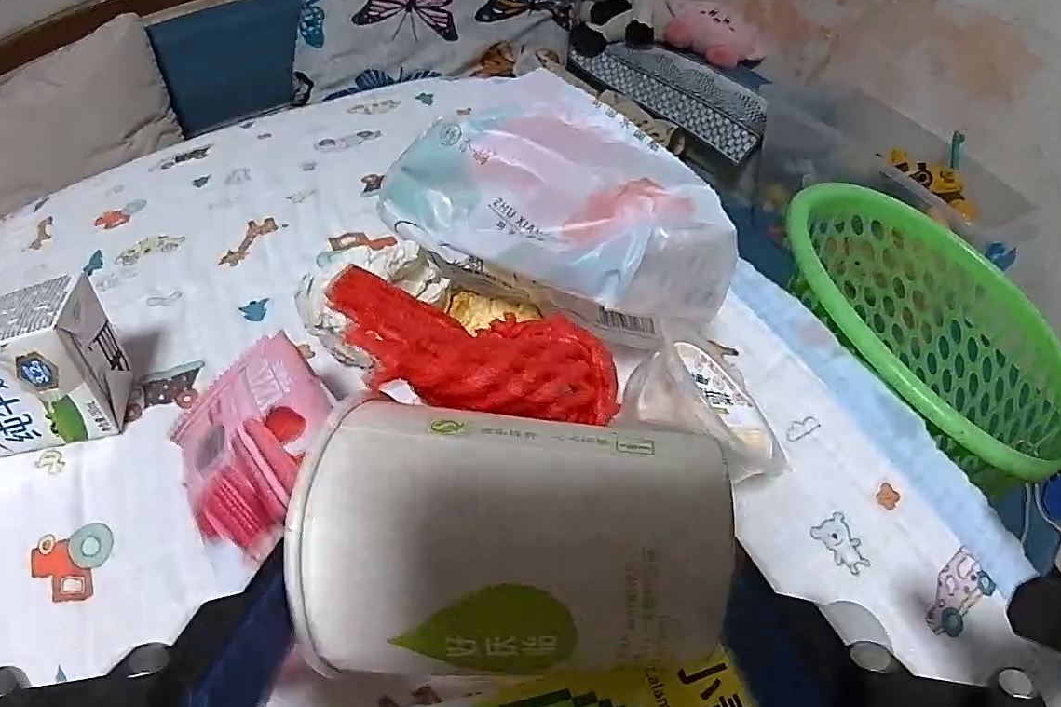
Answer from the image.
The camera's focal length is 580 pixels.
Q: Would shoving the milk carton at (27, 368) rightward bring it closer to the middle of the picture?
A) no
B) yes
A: B)
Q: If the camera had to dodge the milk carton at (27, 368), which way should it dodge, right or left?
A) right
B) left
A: A)
